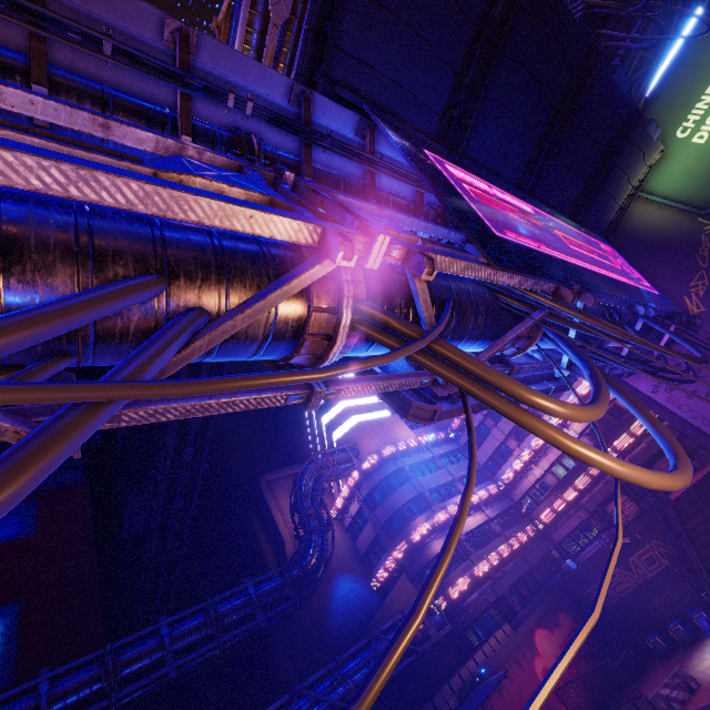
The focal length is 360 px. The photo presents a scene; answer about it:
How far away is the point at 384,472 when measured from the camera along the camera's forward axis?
34.0 m

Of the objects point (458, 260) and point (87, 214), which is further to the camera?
point (458, 260)

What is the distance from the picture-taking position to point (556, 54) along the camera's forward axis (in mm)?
9383

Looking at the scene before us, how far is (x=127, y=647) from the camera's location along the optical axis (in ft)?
61.9

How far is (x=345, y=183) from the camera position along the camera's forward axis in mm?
6879

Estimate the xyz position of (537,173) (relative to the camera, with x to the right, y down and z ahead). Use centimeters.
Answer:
(597, -594, 1162)

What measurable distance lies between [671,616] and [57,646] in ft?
137

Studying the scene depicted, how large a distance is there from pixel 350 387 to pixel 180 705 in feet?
143

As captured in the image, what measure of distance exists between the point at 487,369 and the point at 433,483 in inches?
1316

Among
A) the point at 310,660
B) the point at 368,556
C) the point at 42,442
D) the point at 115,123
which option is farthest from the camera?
the point at 368,556

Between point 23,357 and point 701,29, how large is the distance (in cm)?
2582

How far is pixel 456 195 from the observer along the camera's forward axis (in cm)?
605

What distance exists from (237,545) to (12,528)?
1169 inches

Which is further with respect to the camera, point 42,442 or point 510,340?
point 510,340

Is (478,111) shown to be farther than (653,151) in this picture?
No

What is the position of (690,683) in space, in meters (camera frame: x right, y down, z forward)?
(16.94, 16.61, 17.92)

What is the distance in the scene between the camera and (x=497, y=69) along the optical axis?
8719 mm

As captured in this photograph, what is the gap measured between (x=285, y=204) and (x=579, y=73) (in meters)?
11.7

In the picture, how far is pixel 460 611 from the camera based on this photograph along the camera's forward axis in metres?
26.9

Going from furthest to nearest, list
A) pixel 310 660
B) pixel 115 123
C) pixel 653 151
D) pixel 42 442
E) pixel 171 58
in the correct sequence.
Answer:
pixel 310 660, pixel 653 151, pixel 171 58, pixel 115 123, pixel 42 442

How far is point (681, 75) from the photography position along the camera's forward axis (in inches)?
626

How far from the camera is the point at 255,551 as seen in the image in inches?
1467

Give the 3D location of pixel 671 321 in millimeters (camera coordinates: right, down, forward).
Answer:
(10901, -1165, 12219)
